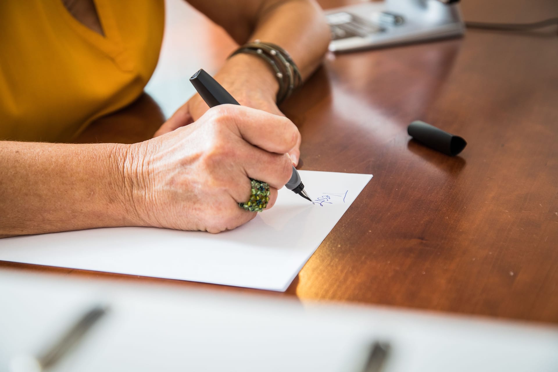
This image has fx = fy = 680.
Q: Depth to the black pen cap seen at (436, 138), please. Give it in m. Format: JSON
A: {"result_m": 0.545}
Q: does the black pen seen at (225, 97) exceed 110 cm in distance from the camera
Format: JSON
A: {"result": false}
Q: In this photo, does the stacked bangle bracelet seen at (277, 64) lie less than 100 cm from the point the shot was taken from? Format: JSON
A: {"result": true}
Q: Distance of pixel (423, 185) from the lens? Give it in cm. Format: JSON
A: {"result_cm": 50.2}
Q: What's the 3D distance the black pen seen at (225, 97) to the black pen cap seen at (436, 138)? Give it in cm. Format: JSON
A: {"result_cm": 17.5}
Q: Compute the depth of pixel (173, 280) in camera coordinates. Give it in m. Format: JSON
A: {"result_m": 0.435}
